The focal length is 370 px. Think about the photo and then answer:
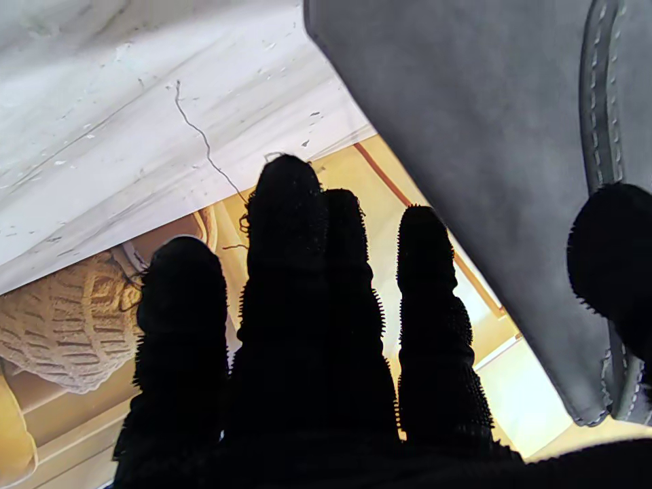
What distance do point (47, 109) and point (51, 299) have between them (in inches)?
15.08

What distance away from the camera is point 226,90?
24.5cm

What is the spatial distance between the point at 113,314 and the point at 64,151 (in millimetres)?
313

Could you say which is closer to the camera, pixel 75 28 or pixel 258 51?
pixel 75 28

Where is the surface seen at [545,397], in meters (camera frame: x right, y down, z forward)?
(0.350, 0.244, 0.568)

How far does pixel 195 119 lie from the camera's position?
26.4 centimetres

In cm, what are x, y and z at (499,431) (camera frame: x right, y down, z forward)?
(26.2, 28.2, 54.3)

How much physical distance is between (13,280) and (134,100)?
357mm

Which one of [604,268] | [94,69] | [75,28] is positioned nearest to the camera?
[604,268]

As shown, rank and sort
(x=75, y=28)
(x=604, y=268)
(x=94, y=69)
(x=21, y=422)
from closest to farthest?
(x=604, y=268)
(x=75, y=28)
(x=94, y=69)
(x=21, y=422)

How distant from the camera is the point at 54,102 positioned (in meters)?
0.182

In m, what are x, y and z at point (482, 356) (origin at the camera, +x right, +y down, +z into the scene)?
(0.245, 0.174, 0.564)

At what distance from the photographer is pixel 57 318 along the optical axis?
0.473 metres

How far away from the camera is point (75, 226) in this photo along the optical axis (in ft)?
1.181

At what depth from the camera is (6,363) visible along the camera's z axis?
453mm

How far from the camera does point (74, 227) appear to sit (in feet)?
1.174

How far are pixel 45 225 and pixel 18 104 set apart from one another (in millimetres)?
184

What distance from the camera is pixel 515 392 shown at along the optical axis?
1.830 ft

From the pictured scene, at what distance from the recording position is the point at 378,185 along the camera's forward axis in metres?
0.592

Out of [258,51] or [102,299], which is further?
[102,299]

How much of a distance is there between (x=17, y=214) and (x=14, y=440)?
0.313m

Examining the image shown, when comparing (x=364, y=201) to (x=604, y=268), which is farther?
(x=364, y=201)

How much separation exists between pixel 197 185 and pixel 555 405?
24.39 inches
